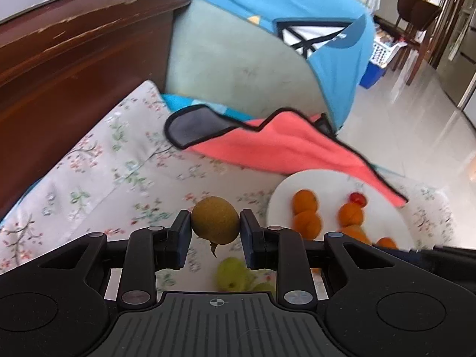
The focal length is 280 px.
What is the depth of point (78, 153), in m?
0.267
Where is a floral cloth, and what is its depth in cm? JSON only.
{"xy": [113, 160], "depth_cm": 29.9}
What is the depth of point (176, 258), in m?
0.101
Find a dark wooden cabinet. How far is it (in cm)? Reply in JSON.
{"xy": [32, 71], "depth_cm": 18.6}
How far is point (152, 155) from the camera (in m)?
0.346
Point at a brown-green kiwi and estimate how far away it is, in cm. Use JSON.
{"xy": [214, 219], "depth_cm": 13.9}
